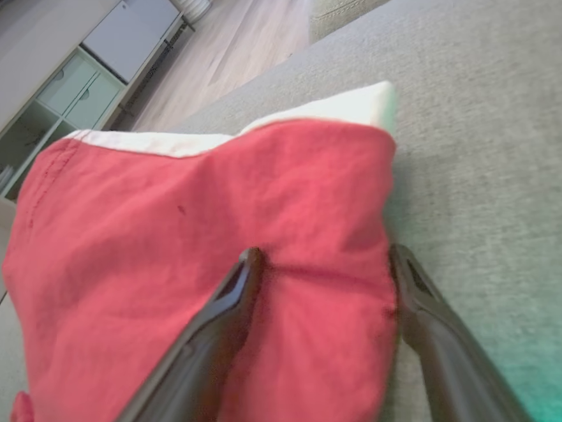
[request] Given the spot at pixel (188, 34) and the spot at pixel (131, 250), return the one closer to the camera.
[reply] spot at pixel (131, 250)
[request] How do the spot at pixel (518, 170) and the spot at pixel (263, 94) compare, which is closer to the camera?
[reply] spot at pixel (518, 170)
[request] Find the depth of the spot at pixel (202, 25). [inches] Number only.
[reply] 106.4
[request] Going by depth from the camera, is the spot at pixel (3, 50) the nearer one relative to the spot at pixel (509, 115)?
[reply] No.
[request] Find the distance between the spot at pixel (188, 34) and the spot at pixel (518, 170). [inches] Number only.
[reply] 128.1
